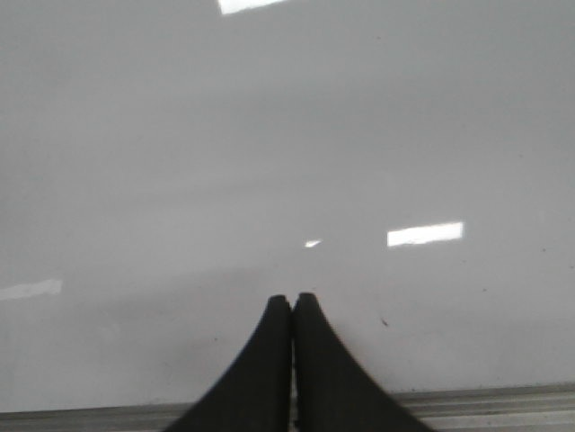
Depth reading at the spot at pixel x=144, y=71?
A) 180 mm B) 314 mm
A)
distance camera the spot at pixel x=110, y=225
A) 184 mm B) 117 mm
A)
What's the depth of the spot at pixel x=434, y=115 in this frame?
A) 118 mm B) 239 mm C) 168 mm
C)
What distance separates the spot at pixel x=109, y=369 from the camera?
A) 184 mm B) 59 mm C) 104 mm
A)
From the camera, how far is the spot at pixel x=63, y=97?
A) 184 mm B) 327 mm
A)
